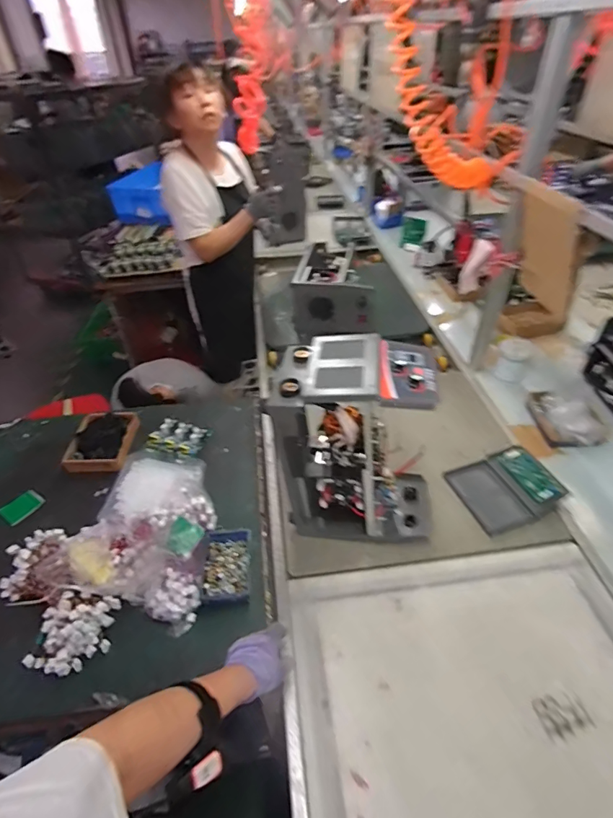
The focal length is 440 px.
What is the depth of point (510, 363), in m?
1.234
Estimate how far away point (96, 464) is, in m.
1.106
